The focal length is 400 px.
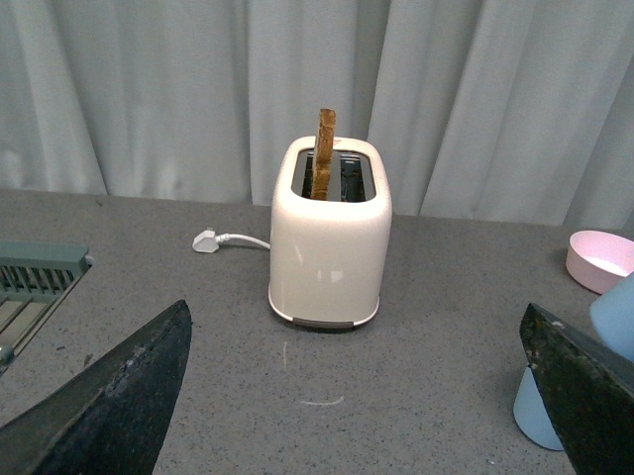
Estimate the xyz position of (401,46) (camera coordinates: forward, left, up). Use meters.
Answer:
(0.562, -0.122, 0.282)

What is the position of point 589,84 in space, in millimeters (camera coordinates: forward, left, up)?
(577, -403, 234)

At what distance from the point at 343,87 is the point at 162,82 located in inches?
11.21

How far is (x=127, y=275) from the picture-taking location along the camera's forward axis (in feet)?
1.76

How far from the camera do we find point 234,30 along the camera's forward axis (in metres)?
0.58

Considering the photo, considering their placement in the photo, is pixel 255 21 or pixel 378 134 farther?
pixel 378 134

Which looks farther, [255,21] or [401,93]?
[401,93]

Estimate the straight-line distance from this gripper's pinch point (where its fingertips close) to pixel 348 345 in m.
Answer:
0.37

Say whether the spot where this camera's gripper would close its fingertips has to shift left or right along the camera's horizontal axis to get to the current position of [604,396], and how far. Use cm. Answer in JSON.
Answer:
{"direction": "right", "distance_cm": 4.4}

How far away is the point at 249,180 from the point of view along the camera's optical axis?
71.3 centimetres

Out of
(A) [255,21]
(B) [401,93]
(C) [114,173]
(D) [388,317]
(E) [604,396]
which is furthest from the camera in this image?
(C) [114,173]

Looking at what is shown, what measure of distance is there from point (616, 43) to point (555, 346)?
0.66 meters

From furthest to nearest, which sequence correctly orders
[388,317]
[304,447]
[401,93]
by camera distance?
1. [401,93]
2. [388,317]
3. [304,447]

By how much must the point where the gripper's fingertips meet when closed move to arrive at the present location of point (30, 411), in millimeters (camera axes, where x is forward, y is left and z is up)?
(-38, 57, -9)

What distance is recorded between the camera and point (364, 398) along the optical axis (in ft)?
1.30

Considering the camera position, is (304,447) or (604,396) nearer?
(604,396)

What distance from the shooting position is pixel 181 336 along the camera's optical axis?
3.63 inches

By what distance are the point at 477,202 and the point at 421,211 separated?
100 mm

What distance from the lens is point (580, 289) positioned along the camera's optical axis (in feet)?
1.85

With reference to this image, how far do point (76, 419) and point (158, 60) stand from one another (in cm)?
65.6

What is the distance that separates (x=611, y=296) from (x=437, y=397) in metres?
0.18

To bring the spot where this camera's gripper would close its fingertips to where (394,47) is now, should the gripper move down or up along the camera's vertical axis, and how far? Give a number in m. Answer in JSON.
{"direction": "up", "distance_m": 0.299}

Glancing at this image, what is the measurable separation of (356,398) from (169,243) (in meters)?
0.37

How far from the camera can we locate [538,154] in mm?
644

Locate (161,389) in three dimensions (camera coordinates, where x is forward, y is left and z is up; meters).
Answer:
(0.083, 0.033, -0.031)

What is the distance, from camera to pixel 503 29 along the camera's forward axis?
54.0 centimetres

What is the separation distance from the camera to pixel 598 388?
2.95 inches
